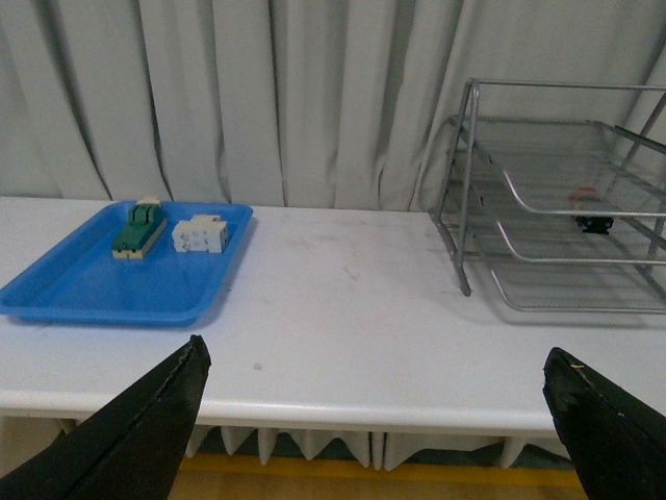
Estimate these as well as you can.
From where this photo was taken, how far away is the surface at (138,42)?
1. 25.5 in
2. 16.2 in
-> 1.
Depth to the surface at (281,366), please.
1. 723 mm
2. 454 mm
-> 2.
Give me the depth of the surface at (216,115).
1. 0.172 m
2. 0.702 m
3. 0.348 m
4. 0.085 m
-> 2.
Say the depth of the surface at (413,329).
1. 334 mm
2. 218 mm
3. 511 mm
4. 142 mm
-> 3.
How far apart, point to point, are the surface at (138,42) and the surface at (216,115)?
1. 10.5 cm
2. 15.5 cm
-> 2.
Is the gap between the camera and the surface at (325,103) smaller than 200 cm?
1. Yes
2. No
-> 1.
